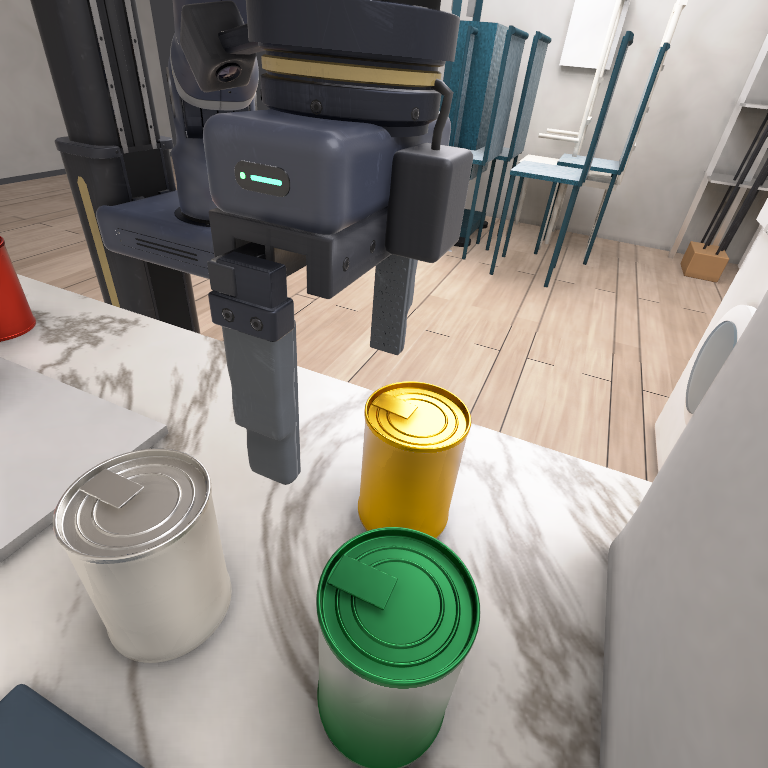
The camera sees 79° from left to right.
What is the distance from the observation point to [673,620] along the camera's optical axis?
15.2cm

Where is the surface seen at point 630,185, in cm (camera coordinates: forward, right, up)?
(371.8, 198.3, 159.7)

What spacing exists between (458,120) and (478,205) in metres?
1.24

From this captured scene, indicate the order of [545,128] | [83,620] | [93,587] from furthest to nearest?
[545,128] > [83,620] > [93,587]

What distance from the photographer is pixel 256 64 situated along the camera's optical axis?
0.58 meters

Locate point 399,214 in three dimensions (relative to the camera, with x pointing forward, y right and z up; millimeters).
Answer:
(166, 6, 61)

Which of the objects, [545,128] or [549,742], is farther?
[545,128]

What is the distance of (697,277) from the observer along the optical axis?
333.3cm

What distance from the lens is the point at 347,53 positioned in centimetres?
13.4

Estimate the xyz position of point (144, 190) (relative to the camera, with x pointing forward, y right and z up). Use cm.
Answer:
(82.8, -42.9, 34.7)

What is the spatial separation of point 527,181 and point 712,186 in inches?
53.54

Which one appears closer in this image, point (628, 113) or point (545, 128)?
point (628, 113)

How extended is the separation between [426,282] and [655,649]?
2832mm

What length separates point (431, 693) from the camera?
0.527 feet

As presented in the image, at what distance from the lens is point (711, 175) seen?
3349 millimetres

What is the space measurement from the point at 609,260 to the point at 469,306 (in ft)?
5.20

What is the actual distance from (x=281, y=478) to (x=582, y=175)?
9.518ft

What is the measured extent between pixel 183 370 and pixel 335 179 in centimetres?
34.4

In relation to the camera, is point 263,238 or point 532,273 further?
point 532,273

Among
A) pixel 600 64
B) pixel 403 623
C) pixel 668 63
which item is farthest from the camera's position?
pixel 668 63

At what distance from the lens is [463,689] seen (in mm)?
227

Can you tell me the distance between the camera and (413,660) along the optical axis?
0.522 ft

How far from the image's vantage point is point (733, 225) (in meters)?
3.12
